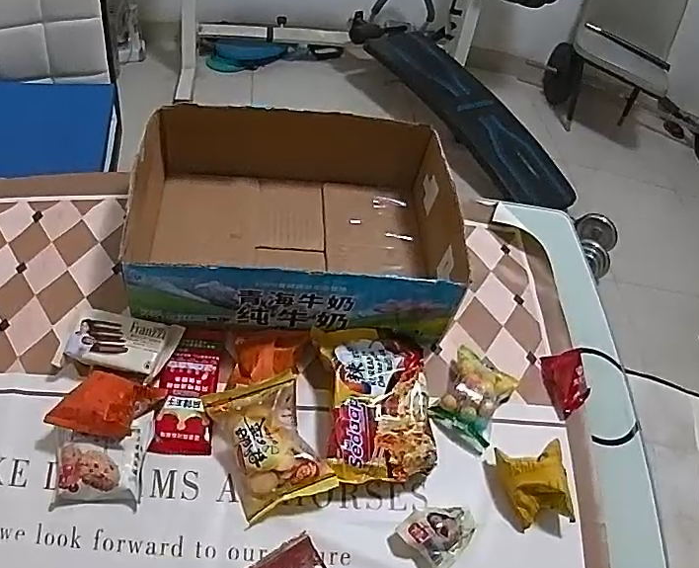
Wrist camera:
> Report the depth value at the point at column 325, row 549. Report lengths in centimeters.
51.8
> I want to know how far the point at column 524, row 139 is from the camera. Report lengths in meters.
1.963
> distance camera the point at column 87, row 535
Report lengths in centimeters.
48.1
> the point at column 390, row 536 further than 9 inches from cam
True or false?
True.
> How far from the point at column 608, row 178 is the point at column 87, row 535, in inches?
89.0
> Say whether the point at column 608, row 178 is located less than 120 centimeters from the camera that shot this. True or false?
False.
